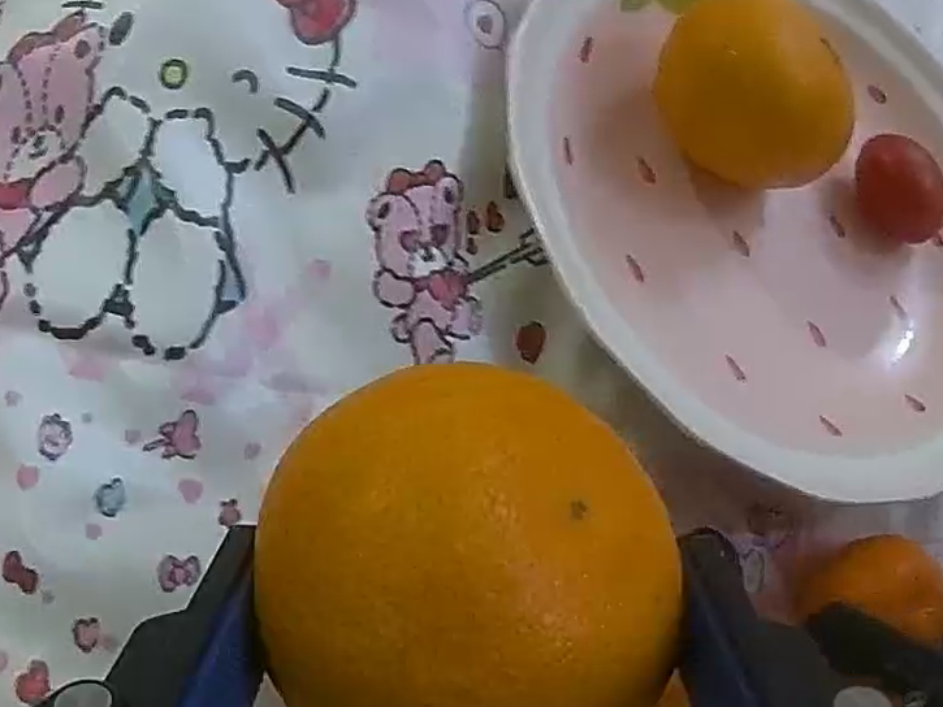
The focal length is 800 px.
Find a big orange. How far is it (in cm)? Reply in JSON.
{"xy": [468, 569], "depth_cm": 9.0}
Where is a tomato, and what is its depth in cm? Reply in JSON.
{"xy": [903, 194], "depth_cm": 23.2}
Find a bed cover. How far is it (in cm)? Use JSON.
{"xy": [129, 159], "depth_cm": 17.7}
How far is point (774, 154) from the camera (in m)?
0.21
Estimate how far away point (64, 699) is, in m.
0.07
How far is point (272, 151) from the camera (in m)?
0.19
